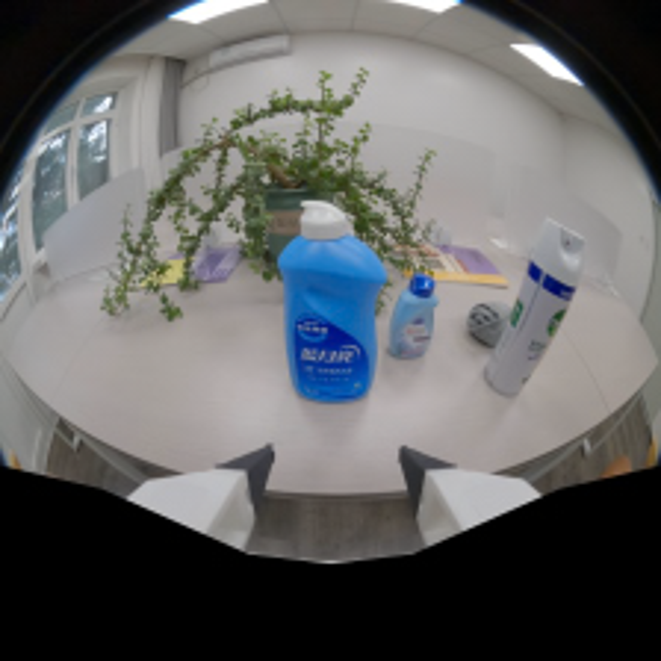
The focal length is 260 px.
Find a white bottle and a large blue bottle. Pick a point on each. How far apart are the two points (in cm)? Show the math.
White bottle: at (526, 334), depth ≈ 21.0 cm
Large blue bottle: at (334, 281), depth ≈ 17.8 cm
Gap in the image plane ≈ 20.4 cm
Depth gap = 21.0 − 17.8 = 3.2 cm
Straight-line distance = √(gap in the image plane² + depth gap²) = √(20.4² + 3.2²) = 20.6 cm
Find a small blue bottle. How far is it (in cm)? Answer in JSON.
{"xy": [411, 326], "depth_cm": 28.4}
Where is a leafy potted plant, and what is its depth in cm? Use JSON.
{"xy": [275, 175], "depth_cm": 41.0}
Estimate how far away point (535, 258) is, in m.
0.182
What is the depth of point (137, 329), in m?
0.366
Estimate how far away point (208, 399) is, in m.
0.268
